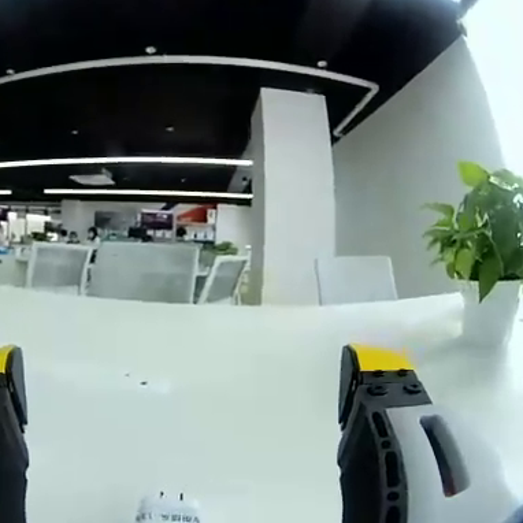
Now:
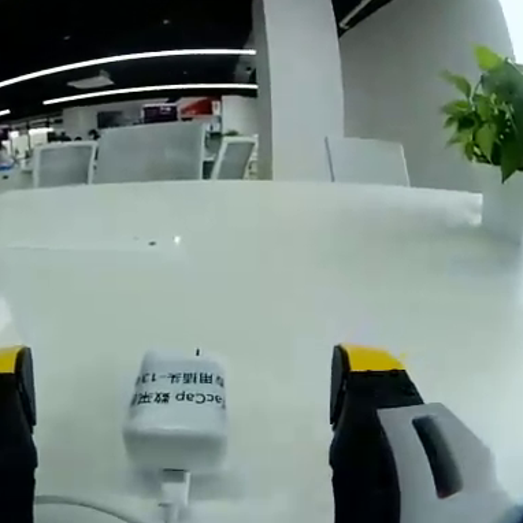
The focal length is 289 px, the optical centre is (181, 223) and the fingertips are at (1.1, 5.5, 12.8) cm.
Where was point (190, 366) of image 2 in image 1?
[176, 510]
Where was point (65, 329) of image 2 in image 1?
[63, 456]
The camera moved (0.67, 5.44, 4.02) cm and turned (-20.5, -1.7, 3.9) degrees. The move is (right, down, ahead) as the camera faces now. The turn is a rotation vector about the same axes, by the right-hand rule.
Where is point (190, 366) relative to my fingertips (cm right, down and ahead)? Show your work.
In image 1: (176, 510)
Lens distortion: too large to triangulate
Estimated depth ~ 10.7 cm
Right of the camera ~ 0.3 cm
Down from the camera ~ 5.8 cm
From the fingertips = (right, down, depth) - fingertips = (0.3, 5.8, 10.7) - (1.1, 5.5, 12.8) = (-0.8, 0.3, -2.1) cm
If I closed now, would that point be between the fingertips? yes
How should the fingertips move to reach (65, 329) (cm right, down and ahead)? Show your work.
In image 1: (63, 456)
Lens distortion: too large to triangulate
Estimated depth ~ 20.3 cm
Right of the camera ~ -9.1 cm
Down from the camera ~ 8.3 cm
From the fingertips = (right, down, depth) - fingertips = (-9.1, 8.3, 20.3) - (1.1, 5.5, 12.8) = (-10.2, 2.8, 7.5) cm
If I closed now, would that point be between the fingertips? no
